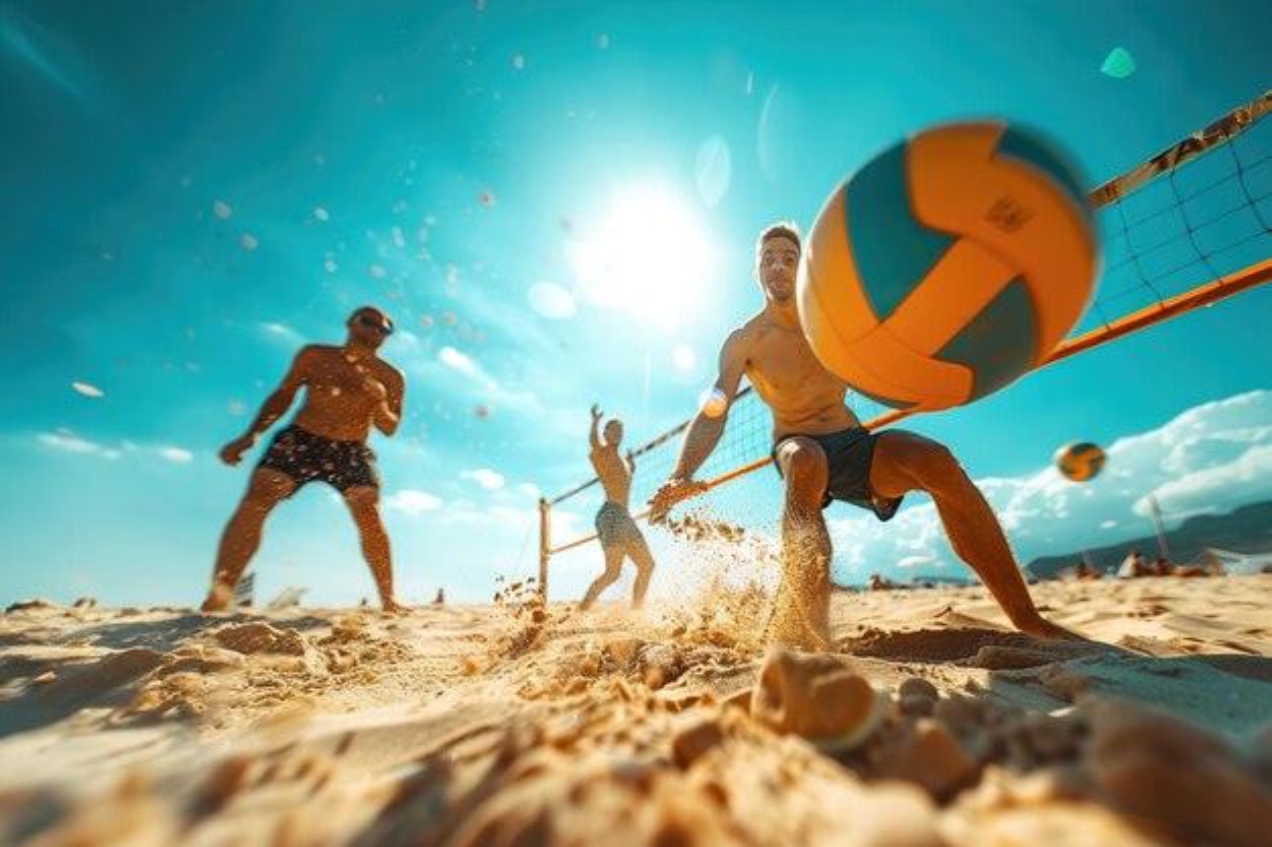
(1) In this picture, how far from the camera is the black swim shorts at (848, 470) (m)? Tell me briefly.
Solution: 2.17 m, roughly.
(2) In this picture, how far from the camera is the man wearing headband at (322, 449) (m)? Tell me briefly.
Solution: 3.48 m, roughly.
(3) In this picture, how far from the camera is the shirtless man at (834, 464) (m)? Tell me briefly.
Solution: 2.18 m, roughly.
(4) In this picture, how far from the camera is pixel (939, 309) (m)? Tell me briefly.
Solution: 1.59 m, roughly.
